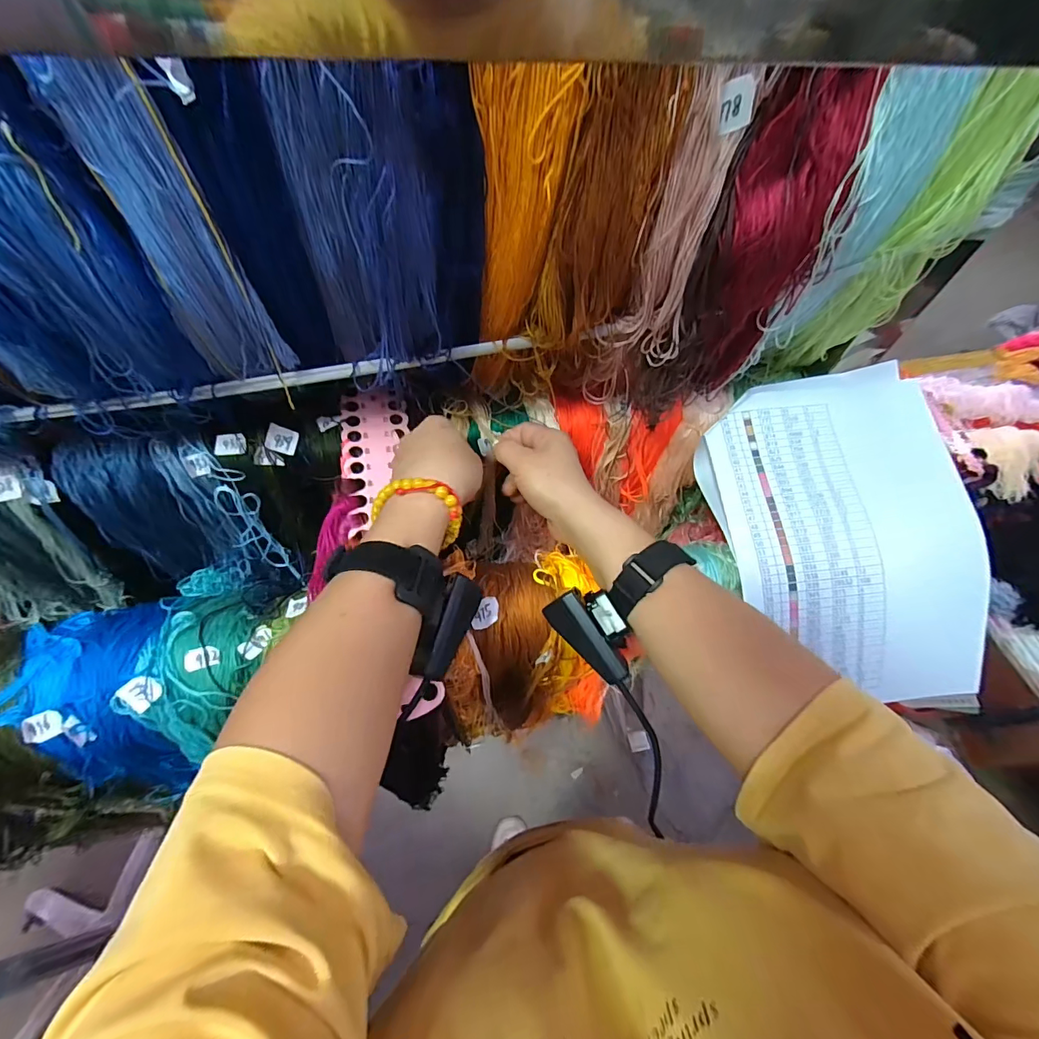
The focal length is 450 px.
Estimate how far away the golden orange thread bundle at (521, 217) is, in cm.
26.5
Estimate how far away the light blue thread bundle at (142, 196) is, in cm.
24.9
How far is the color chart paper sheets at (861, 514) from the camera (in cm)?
39.5
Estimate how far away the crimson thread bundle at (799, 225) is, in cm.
30.6
